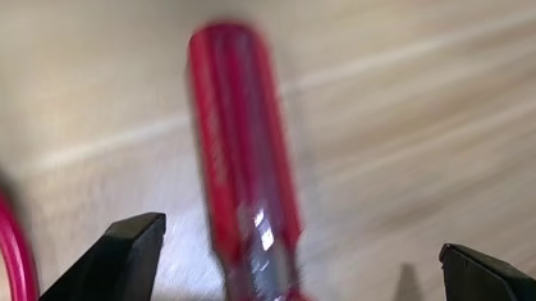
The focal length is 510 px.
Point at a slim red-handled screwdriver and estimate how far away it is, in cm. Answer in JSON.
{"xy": [239, 123], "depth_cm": 13.3}
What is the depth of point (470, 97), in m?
0.163
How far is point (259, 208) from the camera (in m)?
0.129
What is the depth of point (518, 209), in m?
0.156
